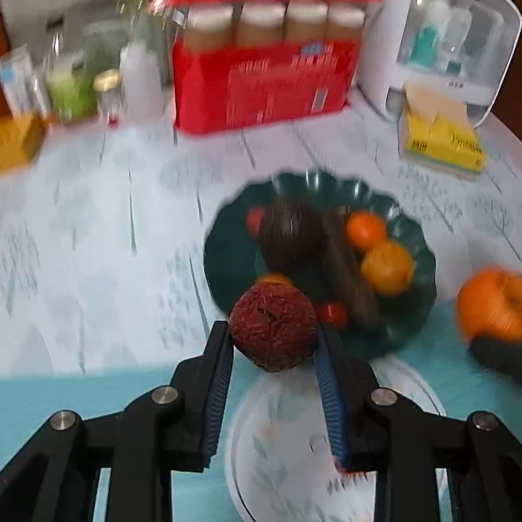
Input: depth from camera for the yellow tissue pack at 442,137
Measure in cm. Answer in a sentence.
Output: Along the camera's viewing axis, the yellow tissue pack at 442,137 is 43.0 cm out.
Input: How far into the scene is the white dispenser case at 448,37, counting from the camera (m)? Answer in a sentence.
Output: The distance between the lens and the white dispenser case at 448,37 is 0.456 m.
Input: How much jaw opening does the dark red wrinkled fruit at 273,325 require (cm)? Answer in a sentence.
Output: The true width of the dark red wrinkled fruit at 273,325 is 3.2 cm.
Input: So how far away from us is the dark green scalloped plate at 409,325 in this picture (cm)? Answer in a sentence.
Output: Seen from the camera, the dark green scalloped plate at 409,325 lies at a depth of 29.4 cm.
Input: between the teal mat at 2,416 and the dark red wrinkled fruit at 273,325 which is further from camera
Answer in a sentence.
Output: For the teal mat at 2,416 versus the dark red wrinkled fruit at 273,325, the deeper object is the teal mat.
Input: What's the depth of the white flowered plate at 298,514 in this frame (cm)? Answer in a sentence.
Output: Along the camera's viewing axis, the white flowered plate at 298,514 is 20.9 cm out.
